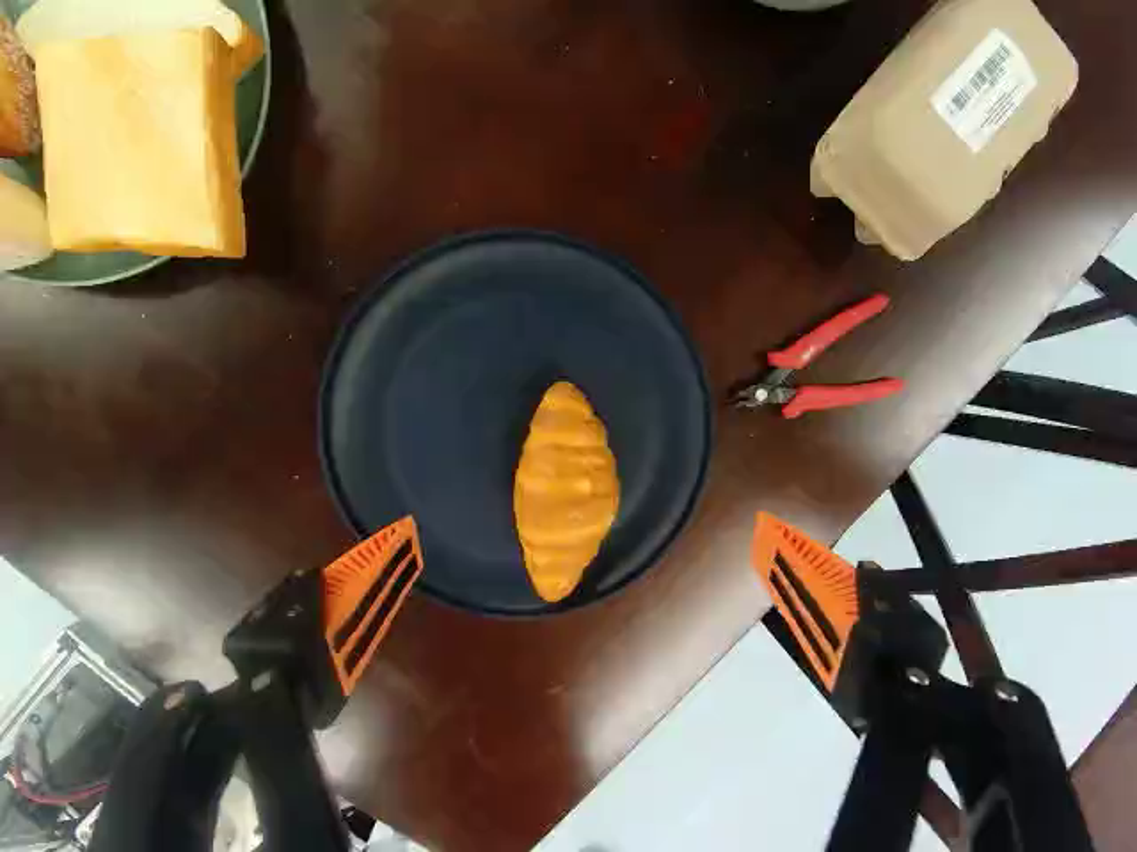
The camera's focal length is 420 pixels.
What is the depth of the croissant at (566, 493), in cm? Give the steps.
Real size ~ 14.2 cm
Edge pixels: (566, 382), (566, 595)
Size in pixels = 595 - 382 = 213 px
Distance = focal length * real size / size in pixels = 420 * 14.2 / 213 = 28.0 cm
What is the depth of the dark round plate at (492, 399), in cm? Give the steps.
Real size ~ 25.9 cm
Edge pixels: (371, 295), (663, 546)
Size in pixels = sqrt((663 - 371)**2 + (546 - 295)**2) = 385 px
Distance = focal length * real size / size in pixels = 420 * 25.9 / 385 = 28.3 cm
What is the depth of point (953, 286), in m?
0.304
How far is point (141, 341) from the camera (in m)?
0.275
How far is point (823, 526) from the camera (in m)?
0.326
